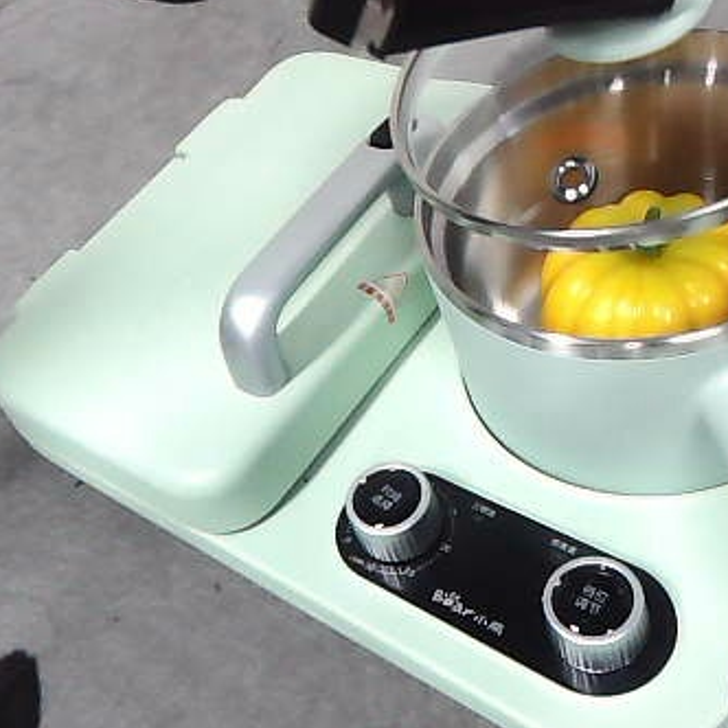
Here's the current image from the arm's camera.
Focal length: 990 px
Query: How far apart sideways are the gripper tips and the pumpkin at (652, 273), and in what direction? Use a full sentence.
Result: Lining my fingers up with the pumpkin at (652, 273) takes a sideways move of 9.5 cm right.
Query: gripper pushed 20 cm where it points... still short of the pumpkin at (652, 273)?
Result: Yep
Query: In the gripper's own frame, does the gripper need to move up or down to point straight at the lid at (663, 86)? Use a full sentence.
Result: In the gripper frame, the vertical direction toward the lid at (663, 86) is up.
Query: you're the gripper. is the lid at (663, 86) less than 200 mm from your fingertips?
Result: Nope
